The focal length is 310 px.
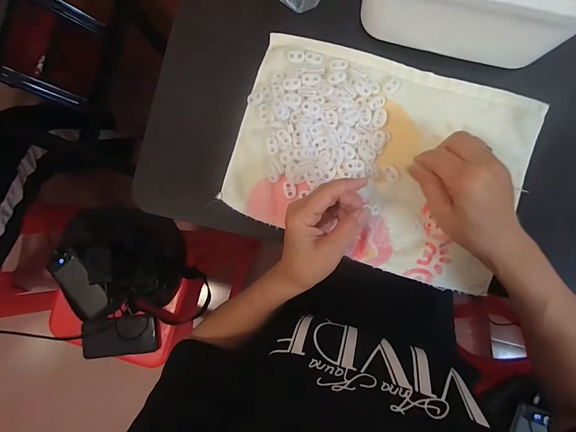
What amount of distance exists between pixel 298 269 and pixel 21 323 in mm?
1133

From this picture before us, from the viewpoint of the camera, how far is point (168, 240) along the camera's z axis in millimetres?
675

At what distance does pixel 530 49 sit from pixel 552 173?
0.742 feet

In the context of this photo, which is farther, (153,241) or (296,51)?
(153,241)

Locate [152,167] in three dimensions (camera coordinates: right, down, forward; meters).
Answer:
(-0.176, -0.063, 0.401)

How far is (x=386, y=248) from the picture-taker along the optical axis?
14.43 inches

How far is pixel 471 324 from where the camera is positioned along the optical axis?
1063 millimetres

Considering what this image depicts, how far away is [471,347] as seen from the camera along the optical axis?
3.467 ft

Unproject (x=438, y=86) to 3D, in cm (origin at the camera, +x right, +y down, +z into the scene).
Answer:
(18.1, -15.5, 37.2)

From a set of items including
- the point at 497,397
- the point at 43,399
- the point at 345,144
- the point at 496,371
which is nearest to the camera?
the point at 345,144

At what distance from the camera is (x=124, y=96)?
801 mm

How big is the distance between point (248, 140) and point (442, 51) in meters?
0.261

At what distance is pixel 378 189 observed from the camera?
14.46 inches

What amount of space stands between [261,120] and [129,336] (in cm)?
57.6

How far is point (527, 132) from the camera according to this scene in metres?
0.357

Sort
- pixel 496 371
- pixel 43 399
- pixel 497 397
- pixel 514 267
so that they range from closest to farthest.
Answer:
1. pixel 514 267
2. pixel 497 397
3. pixel 496 371
4. pixel 43 399

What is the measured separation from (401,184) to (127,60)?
760 mm

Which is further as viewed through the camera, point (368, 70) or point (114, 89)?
point (114, 89)

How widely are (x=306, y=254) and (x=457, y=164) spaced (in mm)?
169

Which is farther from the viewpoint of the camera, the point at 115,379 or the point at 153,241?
the point at 115,379

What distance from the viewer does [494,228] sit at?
28.4cm

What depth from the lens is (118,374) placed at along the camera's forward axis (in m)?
1.143

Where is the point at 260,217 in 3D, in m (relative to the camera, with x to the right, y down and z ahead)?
(-0.033, 0.002, 0.379)
